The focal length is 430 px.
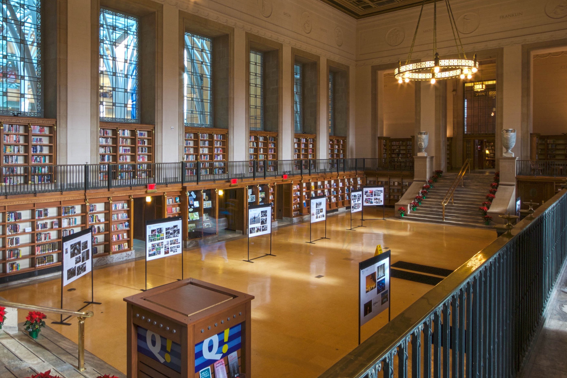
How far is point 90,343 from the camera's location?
646 centimetres

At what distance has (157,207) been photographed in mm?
13327

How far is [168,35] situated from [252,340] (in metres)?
10.8

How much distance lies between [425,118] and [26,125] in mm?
18757

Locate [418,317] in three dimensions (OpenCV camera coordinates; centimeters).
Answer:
(41, 39, 147)

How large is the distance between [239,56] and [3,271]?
11.6 m

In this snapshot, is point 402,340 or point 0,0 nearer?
point 402,340

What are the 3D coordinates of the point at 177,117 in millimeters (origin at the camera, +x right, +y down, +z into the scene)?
(-3661, -2475, 14281)

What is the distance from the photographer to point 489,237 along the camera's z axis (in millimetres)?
15293

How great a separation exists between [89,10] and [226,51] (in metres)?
6.34

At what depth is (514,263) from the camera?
2.78m

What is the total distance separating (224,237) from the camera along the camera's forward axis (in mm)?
14898

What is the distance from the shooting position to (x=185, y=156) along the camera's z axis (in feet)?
49.2

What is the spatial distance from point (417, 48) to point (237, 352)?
22.1 meters

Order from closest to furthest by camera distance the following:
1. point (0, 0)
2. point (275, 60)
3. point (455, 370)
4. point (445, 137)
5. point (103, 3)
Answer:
1. point (455, 370)
2. point (0, 0)
3. point (103, 3)
4. point (275, 60)
5. point (445, 137)

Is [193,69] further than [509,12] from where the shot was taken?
No

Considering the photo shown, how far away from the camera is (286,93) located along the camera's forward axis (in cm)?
1961

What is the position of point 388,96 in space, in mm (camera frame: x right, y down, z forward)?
(6232, -5747, 26970)

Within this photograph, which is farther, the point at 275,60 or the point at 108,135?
the point at 275,60

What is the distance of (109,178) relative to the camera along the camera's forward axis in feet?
36.3

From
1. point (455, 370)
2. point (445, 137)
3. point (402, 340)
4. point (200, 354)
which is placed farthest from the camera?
point (445, 137)

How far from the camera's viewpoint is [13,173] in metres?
9.98

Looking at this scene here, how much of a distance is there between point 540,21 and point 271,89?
39.5 feet
